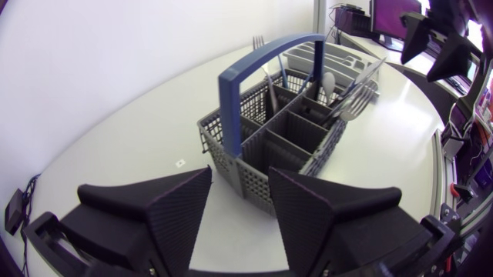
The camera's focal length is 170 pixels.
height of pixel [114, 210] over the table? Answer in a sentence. Its height is 230 mm.
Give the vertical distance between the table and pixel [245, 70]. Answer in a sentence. Its height is 207 mm.
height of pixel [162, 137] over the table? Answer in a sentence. Its height is 0 mm.
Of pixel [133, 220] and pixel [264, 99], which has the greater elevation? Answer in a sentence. It's pixel [133, 220].
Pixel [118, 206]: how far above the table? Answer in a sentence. Its height is 231 mm.
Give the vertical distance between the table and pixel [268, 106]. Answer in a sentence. Its height is 72 mm.
